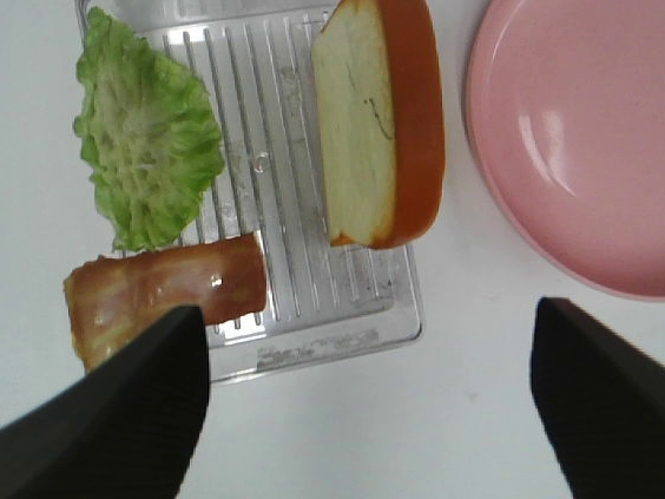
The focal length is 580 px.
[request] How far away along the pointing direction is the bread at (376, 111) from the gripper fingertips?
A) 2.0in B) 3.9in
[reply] B
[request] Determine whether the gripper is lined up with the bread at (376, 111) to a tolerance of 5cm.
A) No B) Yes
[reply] B
